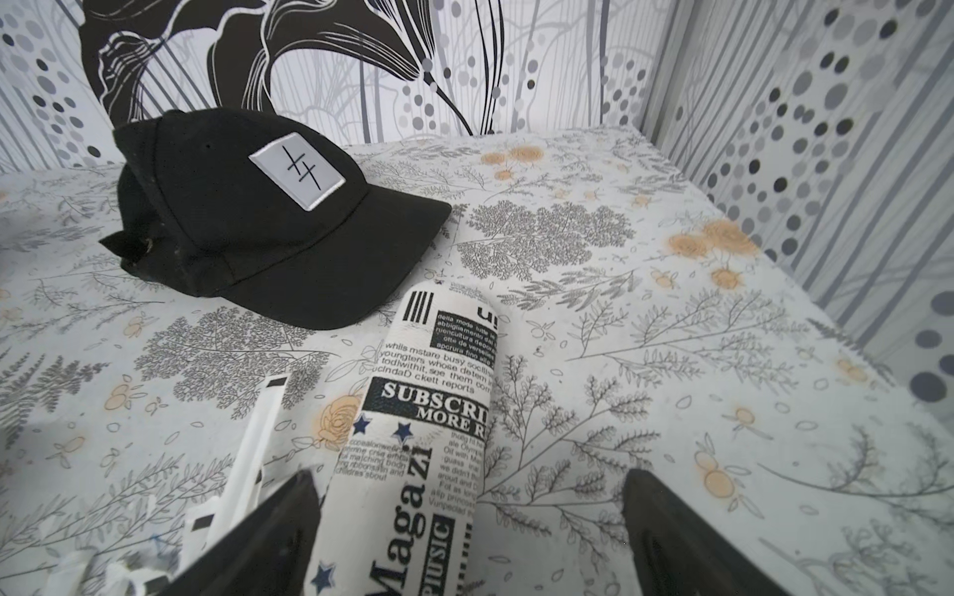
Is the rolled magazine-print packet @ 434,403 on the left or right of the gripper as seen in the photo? left
